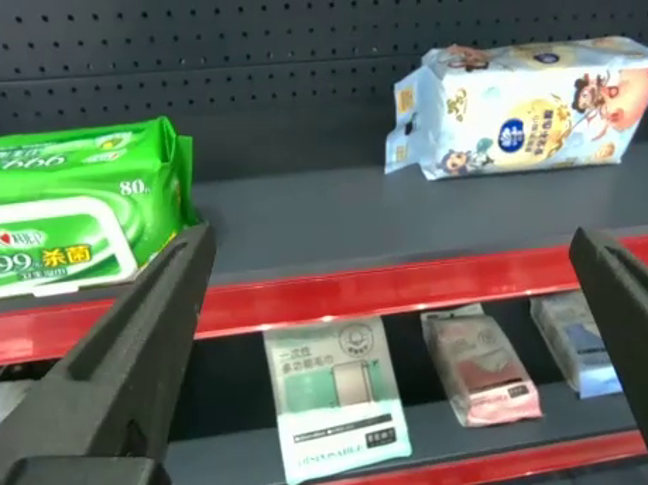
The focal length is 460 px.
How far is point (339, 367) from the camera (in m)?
0.679
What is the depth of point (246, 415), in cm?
73.8
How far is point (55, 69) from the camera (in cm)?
52.9
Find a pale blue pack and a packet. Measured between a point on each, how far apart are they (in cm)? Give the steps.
Pale blue pack: pixel (532, 106), depth ~ 40.3 cm
Packet: pixel (340, 418), depth ~ 65.0 cm
Offset across the image ~ 39.9 cm
Depth offset = 65.0 - 40.3 = 24.7 cm
Straight-line distance = sqrt(offset across the image**2 + depth offset**2) = sqrt(39.9**2 + 24.7**2) = 46.9 cm
